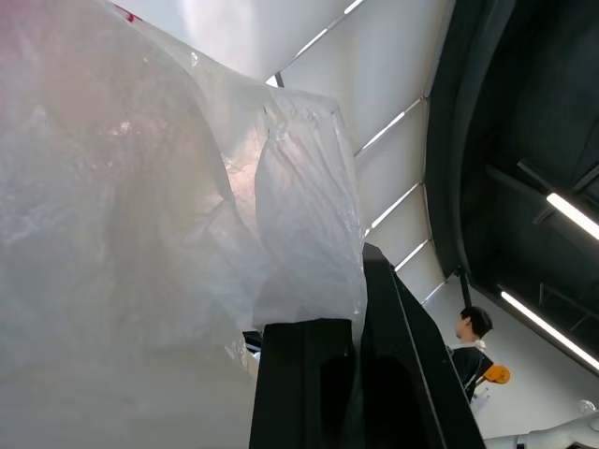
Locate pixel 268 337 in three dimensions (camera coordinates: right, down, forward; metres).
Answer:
(-0.006, 0.019, 0.064)

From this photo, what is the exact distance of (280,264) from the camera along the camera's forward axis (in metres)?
0.068

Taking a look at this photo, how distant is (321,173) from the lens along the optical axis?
0.241 ft

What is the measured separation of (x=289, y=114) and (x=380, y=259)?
3.8 cm

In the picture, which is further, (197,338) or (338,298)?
(197,338)

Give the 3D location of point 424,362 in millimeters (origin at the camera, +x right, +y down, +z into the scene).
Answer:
(20, 22, 60)

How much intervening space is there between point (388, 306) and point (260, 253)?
0.083ft

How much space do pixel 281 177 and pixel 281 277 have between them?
0.020 m

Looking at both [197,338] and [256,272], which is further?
[197,338]

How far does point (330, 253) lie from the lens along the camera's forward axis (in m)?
0.067

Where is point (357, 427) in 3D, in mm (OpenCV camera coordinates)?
(10, 35, 62)

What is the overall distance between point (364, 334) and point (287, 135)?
0.142ft

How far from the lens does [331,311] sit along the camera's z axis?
2.61 inches

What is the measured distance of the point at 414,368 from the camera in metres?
0.059

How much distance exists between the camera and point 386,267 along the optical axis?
73 millimetres

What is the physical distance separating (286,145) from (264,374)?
45 mm

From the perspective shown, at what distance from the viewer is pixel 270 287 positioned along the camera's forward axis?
6.7 centimetres

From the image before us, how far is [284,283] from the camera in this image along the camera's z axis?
6.7 cm

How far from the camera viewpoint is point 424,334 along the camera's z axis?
6.3cm
